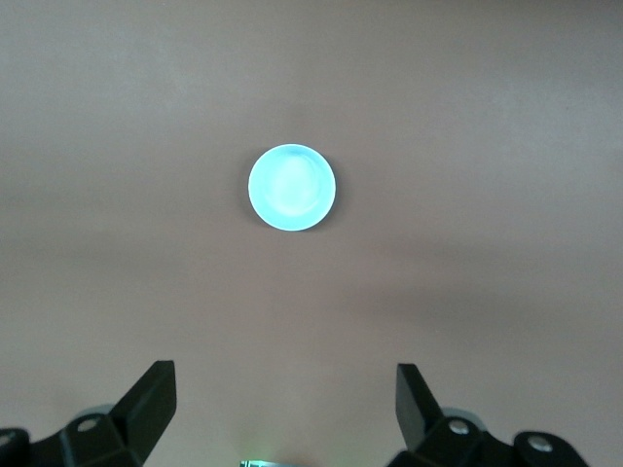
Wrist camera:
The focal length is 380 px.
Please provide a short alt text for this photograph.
A bright cyan round object rests on a plain greyish surface, with two black gripper fingers visible below it.
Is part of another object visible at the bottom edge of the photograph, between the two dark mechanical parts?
Yes, a small part of another object is visible there.
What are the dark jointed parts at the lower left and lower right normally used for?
They are normally used for grasping and holding objects.
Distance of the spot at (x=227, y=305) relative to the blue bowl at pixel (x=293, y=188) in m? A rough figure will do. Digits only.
0.22
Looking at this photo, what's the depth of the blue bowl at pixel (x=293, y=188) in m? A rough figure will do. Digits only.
0.56
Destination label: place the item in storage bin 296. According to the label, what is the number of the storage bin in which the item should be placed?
Bin 296
